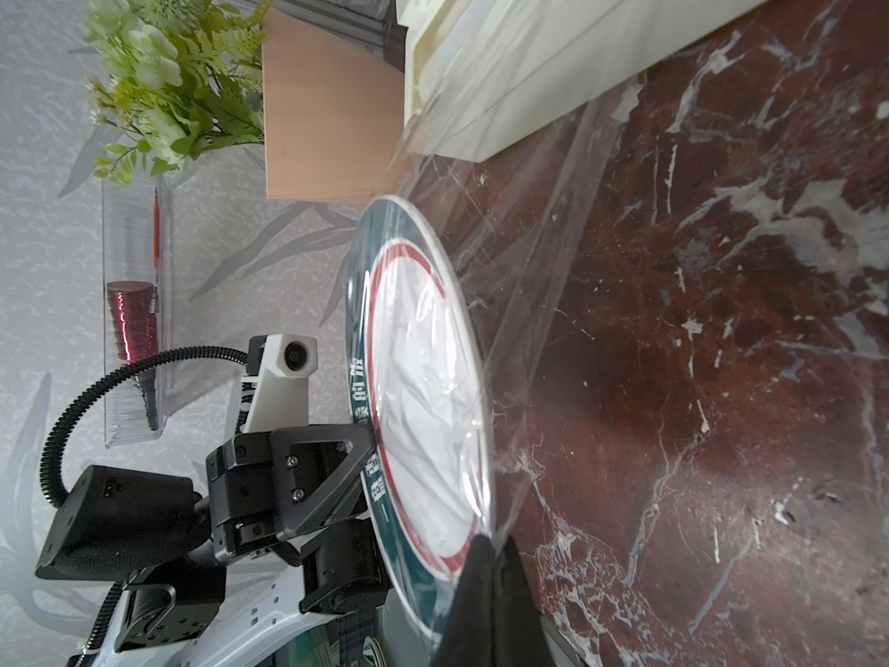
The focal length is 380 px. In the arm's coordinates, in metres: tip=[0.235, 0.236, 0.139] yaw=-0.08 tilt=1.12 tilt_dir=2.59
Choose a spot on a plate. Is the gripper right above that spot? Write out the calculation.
Plate: at (424, 404)
Where the gripper would land: (767, 459)
Error right in the image ≈ -0.091 m
Error up in the image ≈ 0.016 m
Image right, in the arm's axes = (cos(yaw), sin(yaw)) = (cos(-0.08), sin(-0.08)) = (0.997, -0.080)
Image up, in the arm's axes = (-sin(yaw), cos(yaw)) = (0.080, 0.997)
Move = error right * image right + error up * image up = -0.091 * (0.997, -0.080) + 0.016 * (0.080, 0.997) = (-0.089, 0.023) m
New position = tip + move = (0.235, 0.236) + (-0.089, 0.023) = (0.146, 0.259) m
Length of the move = sqrt((-0.089)^2 + 0.023^2) = 0.092 m
Lined up (within 0.02 m)? 0.092 >= 0.02, so no
